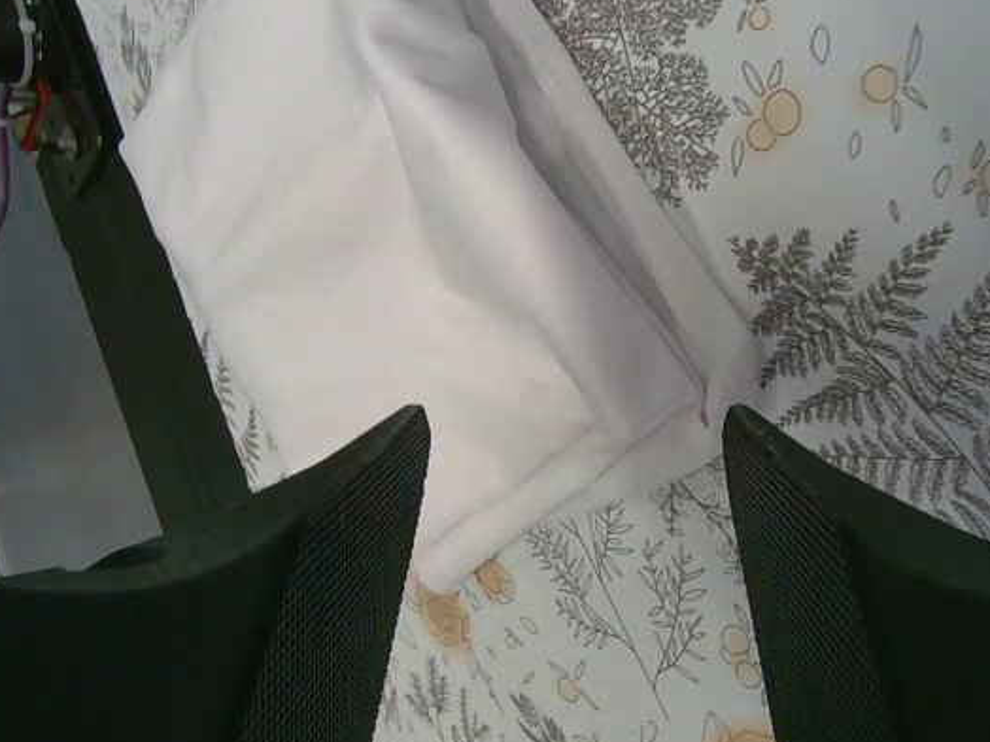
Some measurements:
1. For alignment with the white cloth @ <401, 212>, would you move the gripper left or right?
Left
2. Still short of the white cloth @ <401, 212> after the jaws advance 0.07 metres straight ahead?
Yes
